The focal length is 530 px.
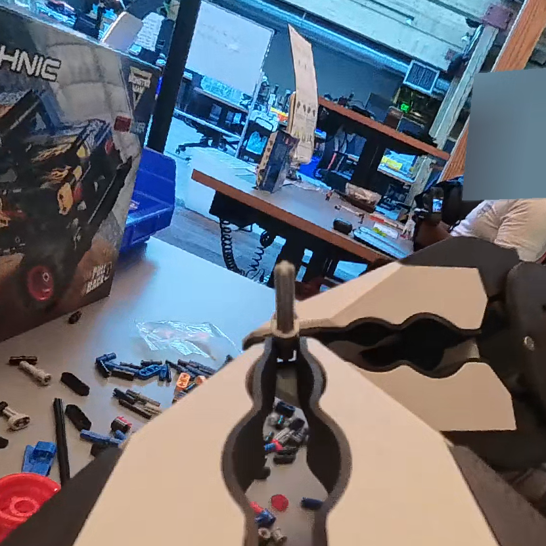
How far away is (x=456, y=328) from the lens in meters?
0.187

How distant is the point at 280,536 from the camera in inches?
10.30

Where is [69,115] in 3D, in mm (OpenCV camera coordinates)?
(-123, -89, 362)

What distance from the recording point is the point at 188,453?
8.9 cm

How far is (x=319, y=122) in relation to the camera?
3009 millimetres

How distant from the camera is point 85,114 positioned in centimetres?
37.7

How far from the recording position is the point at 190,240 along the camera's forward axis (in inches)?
140.96

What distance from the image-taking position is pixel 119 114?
417 millimetres

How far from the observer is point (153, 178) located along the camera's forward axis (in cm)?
69.9

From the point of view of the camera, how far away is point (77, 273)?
43.0 cm

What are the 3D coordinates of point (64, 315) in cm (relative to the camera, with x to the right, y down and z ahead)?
(-16.6, 3.9, 43.3)
